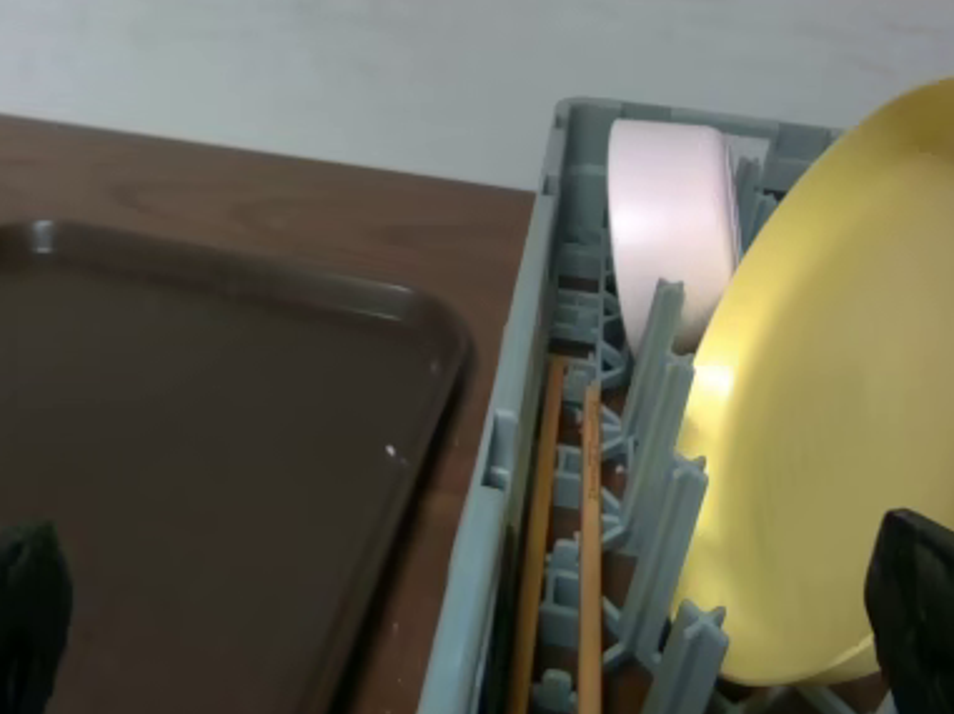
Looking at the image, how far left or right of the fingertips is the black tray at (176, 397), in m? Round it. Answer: 0.13 m left
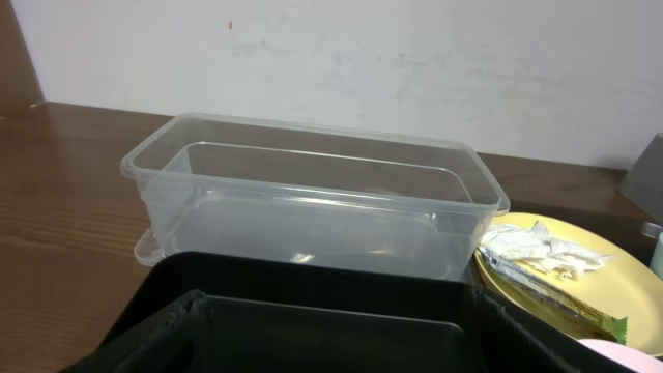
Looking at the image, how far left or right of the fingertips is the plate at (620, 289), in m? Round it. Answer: 0.29 m right
